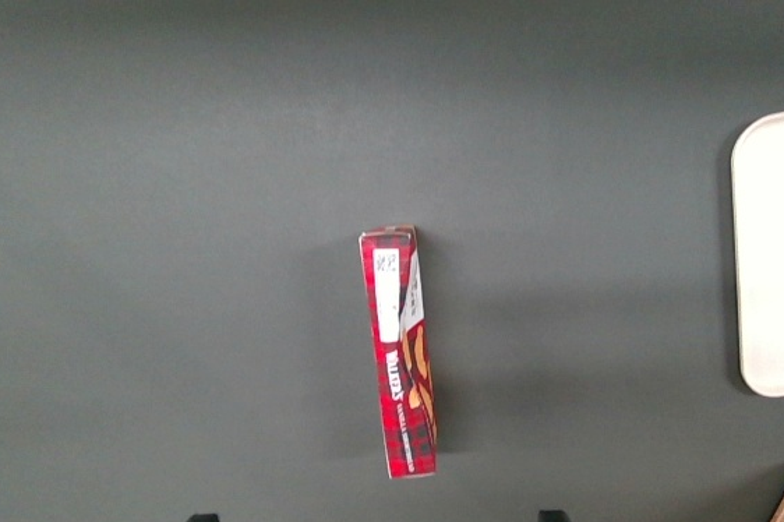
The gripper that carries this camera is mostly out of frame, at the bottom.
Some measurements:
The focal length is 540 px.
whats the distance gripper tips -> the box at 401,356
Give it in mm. 277mm
